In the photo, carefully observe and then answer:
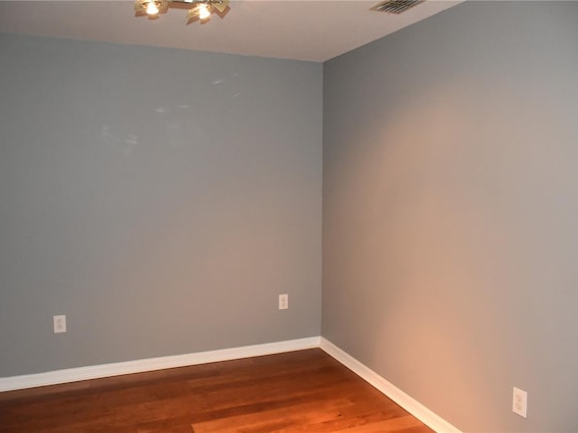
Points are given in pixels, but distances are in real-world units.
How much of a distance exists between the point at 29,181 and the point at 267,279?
1.77m

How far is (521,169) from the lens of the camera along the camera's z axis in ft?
7.43

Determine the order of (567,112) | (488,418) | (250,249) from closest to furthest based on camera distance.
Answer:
(567,112), (488,418), (250,249)

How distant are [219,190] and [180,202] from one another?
29 cm

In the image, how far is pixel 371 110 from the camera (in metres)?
3.35

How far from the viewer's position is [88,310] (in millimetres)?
3451

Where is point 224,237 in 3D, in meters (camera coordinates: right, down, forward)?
(-0.47, 0.15, 3.77)

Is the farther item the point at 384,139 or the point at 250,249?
the point at 250,249

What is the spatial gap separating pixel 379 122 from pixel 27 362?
2.75 m

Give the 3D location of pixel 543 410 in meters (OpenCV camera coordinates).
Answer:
(1.09, 0.83, 2.20)

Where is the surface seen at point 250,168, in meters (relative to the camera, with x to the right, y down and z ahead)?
(-0.28, -0.36, 3.82)

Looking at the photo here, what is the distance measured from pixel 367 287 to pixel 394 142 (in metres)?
0.99

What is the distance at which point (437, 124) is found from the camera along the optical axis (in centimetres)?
277

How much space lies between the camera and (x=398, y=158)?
122 inches

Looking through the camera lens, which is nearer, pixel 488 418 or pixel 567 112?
pixel 567 112

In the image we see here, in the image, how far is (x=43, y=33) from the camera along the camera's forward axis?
3.15 metres

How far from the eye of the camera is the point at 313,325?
412 centimetres

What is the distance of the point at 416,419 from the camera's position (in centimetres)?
295

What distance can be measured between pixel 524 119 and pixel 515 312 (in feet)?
2.83

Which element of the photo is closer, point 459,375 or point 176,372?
point 459,375

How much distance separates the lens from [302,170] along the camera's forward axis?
3979mm

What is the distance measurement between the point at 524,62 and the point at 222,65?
6.99 feet

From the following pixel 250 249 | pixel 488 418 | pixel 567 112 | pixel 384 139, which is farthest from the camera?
pixel 250 249
